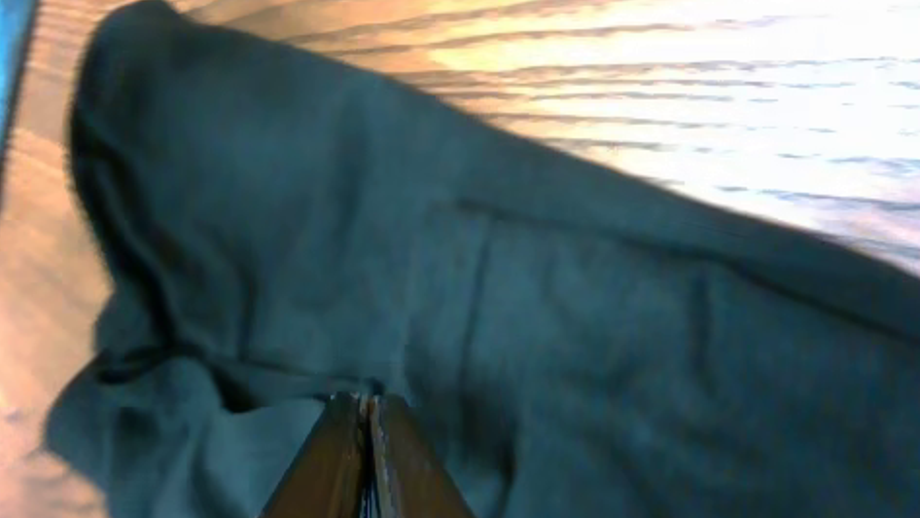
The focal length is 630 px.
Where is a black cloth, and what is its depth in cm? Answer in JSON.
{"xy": [687, 380], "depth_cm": 14.0}
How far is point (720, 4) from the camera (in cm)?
15.7
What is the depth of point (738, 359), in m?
0.136
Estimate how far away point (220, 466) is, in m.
0.232
